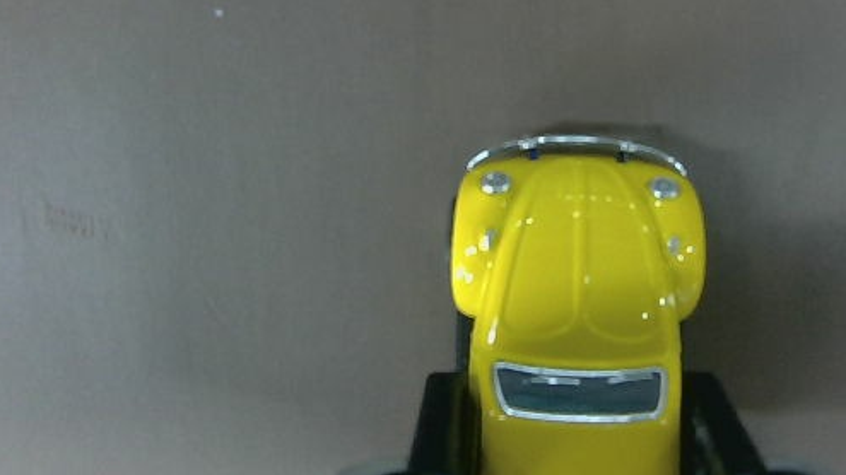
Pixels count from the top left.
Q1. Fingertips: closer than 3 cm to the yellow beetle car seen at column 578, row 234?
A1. no

